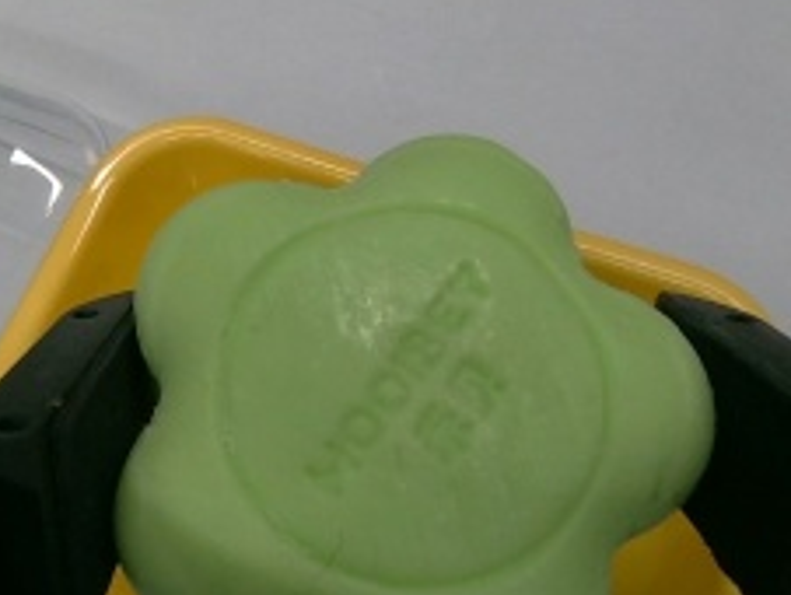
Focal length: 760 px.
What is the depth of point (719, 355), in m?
0.083
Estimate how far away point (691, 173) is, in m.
0.180
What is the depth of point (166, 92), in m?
0.193
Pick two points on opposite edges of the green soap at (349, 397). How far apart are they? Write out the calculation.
Real size ≈ 5.6 cm
Edge pixels: (139, 322), (667, 510)
Apparent size = √((667 − 139)² + (510 − 322)²) = 560 px
